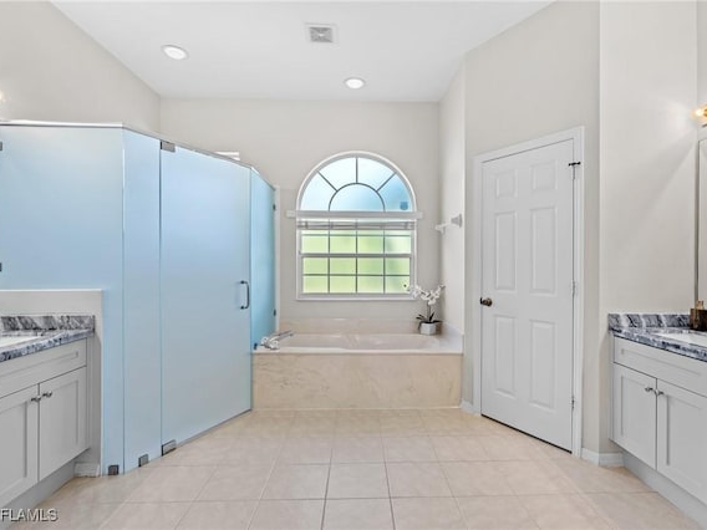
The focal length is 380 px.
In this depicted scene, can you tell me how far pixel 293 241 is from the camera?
417 cm

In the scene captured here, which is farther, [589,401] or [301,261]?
[301,261]

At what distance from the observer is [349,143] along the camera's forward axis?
4134 mm

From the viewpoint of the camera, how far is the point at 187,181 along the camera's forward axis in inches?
105

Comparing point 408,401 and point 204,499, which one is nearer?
point 204,499

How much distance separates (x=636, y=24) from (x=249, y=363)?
3601mm

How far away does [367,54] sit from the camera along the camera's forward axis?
125 inches

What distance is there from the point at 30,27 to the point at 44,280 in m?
1.67

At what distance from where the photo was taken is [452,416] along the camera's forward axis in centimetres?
302

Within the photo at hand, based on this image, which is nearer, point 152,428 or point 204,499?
point 204,499

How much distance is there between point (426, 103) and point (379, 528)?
3.85 metres

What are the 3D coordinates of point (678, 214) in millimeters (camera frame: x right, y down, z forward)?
(2008, -311, 2251)

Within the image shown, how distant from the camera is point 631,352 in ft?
6.95

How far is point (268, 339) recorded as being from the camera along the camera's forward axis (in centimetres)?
344

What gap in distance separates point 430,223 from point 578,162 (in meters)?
1.90

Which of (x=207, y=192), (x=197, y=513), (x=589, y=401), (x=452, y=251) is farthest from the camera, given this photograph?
(x=452, y=251)

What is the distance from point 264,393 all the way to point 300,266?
147 centimetres

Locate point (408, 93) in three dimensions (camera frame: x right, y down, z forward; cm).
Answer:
(58, -177, 389)

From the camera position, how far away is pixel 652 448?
6.36ft

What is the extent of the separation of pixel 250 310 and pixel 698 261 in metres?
3.19

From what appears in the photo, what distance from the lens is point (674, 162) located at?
2.25 meters

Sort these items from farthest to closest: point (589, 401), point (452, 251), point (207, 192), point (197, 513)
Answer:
point (452, 251) → point (207, 192) → point (589, 401) → point (197, 513)

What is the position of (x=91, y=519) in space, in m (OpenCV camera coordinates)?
(-1.27, 1.24, 1.90)
